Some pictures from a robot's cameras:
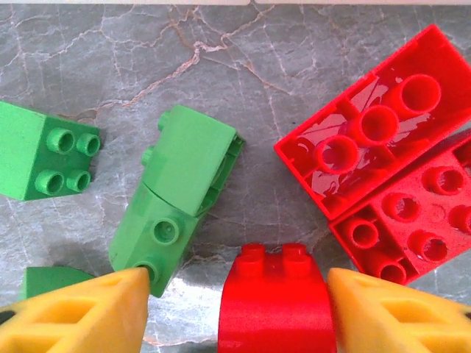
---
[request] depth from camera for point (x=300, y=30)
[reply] Around 11.8 centimeters.
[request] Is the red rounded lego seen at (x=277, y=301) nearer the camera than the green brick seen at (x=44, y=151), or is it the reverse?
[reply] The red rounded lego.
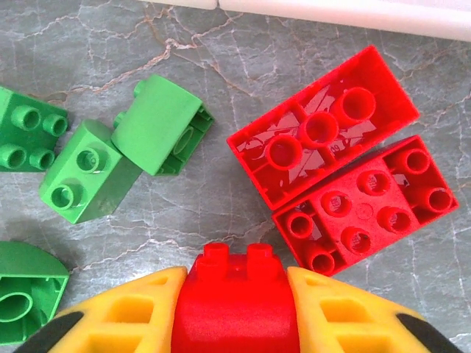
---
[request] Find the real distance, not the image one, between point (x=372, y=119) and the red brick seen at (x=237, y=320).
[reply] Around 9.0 centimeters.
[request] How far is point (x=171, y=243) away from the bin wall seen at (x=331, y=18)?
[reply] Around 12.3 centimeters.
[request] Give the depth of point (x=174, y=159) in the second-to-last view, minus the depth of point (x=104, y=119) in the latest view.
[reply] -3.6 centimeters.
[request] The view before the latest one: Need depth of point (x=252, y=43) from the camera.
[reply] Around 12.0 centimeters.
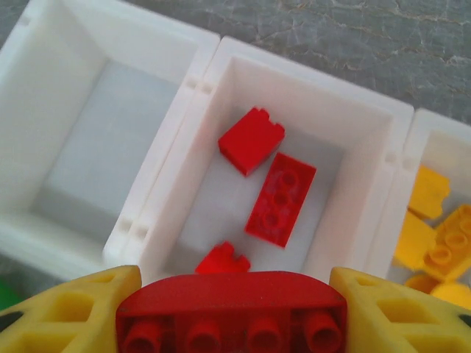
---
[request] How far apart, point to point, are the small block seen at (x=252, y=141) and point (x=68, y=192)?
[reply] Around 15.7 centimeters.
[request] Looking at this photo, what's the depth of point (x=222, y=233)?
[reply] Around 22.8 centimeters.
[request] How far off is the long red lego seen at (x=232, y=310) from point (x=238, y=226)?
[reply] Around 16.3 centimeters.
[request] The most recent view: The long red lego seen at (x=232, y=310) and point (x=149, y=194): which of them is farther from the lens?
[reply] Point (x=149, y=194).
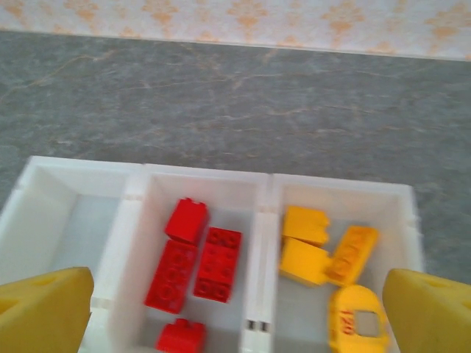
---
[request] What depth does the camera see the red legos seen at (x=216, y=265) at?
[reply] Around 25.9 centimeters.
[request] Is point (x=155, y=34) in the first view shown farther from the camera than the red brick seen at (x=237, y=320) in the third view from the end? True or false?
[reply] True.
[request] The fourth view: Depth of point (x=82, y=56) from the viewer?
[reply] Around 47.6 centimeters.
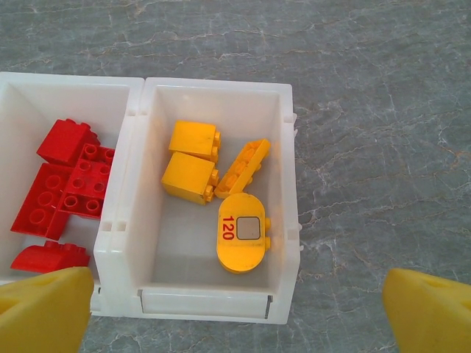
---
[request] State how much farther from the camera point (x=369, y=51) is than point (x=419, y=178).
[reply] Around 6.8 centimeters.
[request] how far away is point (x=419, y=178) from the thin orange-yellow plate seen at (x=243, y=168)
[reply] Around 18.2 centimeters.
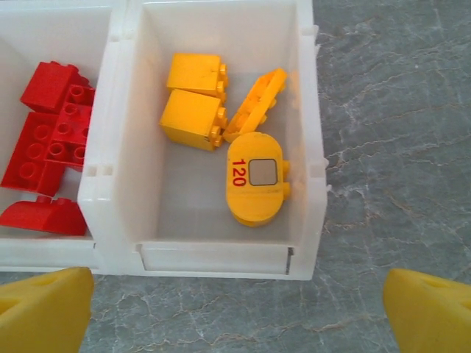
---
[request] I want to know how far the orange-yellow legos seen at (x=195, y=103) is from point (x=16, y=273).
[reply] Around 19.1 centimeters.
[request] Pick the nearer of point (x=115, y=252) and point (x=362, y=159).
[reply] Point (x=115, y=252).
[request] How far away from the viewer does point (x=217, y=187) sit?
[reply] Around 22.7 centimeters.
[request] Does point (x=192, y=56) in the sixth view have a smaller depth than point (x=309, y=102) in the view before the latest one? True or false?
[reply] True.
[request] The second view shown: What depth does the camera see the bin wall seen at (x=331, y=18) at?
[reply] Around 12.5 centimeters.
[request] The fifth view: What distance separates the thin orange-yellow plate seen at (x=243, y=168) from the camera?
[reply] Around 26.1 centimeters.
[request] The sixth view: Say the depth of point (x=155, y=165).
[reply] Around 21.1 centimeters.
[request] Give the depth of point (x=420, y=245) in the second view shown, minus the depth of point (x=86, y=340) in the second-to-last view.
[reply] -10.6 centimeters.
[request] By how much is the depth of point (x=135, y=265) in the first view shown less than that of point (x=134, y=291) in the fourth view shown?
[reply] 15.5 centimeters.
